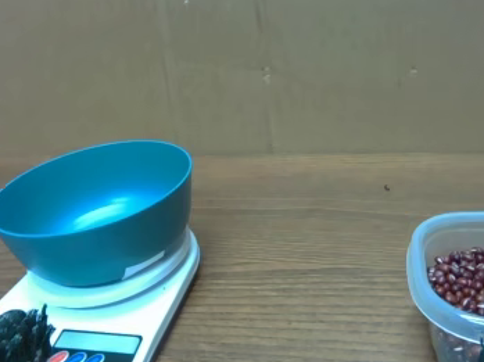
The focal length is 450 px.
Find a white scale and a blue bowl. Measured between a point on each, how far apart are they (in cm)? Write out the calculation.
White scale: at (113, 318), depth ≈ 34.1 cm
Blue bowl: at (88, 214), depth ≈ 44.2 cm
Offset across the image ≈ 9.1 cm
Depth offset = 44.2 - 34.1 = 10.1 cm
Straight-line distance = sqrt(offset across the image^2 + depth offset^2) = sqrt(9.1^2 + 10.1^2) = 13.6 cm
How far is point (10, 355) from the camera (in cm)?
8.2
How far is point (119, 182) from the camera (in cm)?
45.3
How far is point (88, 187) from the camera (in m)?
0.45
